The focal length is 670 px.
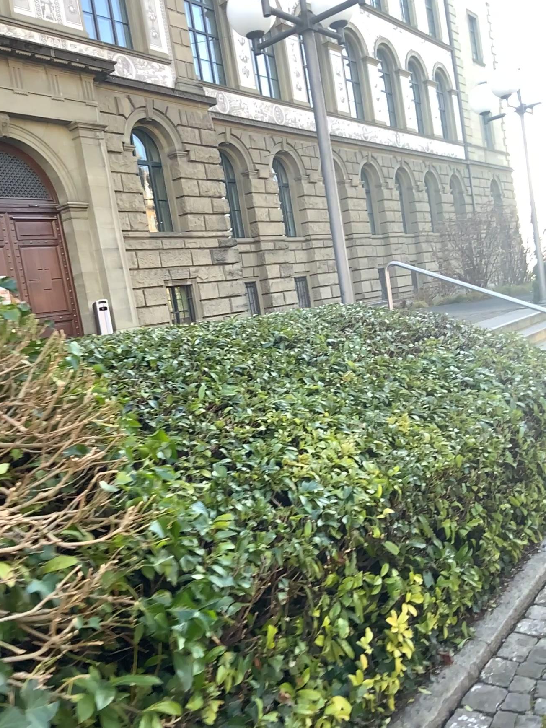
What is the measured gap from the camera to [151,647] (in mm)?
1955

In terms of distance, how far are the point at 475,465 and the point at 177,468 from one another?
161 cm

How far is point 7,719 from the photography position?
1.34 metres

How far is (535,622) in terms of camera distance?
2.92 metres

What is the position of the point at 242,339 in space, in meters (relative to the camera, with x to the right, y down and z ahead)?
(-0.16, -0.13, 3.64)

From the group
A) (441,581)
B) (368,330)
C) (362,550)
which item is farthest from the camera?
(368,330)

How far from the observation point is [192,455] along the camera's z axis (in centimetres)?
241

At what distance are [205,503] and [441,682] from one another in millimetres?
1227

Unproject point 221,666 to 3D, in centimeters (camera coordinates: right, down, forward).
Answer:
(-14, 83, 183)

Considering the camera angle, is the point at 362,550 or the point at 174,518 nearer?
the point at 174,518

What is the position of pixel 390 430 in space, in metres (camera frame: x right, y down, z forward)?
(0.54, 0.31, 3.08)

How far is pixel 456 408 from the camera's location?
11.7 feet

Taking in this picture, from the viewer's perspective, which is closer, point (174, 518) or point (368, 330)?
point (174, 518)

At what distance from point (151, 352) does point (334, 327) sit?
152 centimetres

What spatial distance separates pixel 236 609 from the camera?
78.0 inches

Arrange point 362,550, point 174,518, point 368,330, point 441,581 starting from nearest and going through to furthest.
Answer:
point 174,518 < point 362,550 < point 441,581 < point 368,330

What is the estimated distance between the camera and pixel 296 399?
9.96 ft

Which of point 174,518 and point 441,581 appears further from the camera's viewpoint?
point 441,581

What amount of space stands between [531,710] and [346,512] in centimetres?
98

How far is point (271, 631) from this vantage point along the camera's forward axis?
198cm

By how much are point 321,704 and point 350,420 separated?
127cm

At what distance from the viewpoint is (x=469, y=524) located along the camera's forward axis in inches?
119

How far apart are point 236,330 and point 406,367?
1007 mm
